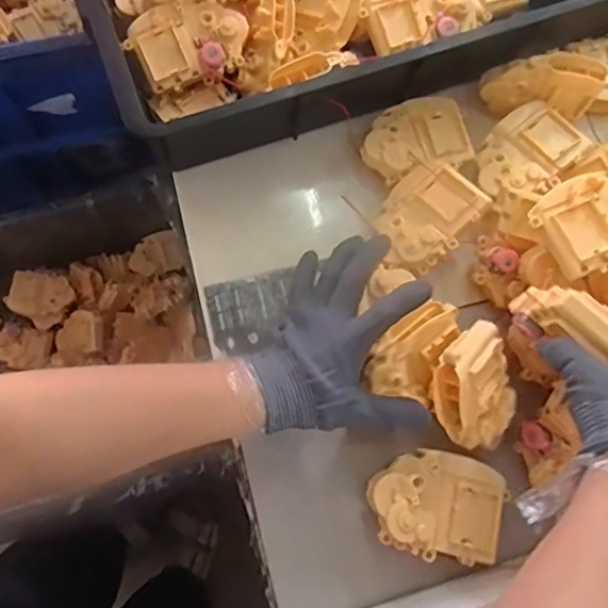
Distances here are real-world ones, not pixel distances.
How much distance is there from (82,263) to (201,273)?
0.565 m

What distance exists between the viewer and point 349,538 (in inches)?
19.08

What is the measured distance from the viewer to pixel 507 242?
0.499 m

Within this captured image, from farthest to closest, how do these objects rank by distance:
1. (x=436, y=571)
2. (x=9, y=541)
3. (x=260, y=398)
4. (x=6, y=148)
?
(x=6, y=148)
(x=9, y=541)
(x=436, y=571)
(x=260, y=398)

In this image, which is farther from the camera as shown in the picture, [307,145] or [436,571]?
[307,145]

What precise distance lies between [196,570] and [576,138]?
3.224 ft

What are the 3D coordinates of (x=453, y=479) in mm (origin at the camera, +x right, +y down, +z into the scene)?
(107, 126, 468)

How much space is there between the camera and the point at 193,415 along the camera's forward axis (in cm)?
38.2

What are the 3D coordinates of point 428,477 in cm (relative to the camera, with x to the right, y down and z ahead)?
(8.9, 12.4, 46.7)

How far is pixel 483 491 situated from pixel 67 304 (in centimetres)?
71.7

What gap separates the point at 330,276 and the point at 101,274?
63.5 cm

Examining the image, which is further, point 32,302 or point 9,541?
point 32,302

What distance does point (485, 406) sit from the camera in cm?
46.5

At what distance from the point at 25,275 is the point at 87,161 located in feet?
0.702

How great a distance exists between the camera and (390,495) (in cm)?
45.7

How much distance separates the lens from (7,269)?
3.198 ft

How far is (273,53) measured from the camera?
1.620ft

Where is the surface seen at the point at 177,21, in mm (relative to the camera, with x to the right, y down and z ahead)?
(-109, -241, 473)

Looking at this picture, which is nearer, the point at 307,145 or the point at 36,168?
the point at 307,145

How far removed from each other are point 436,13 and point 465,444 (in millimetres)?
363

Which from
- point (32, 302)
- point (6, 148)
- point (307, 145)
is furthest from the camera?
point (32, 302)

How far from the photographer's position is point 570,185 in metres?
0.454

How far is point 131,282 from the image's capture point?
95.1 cm
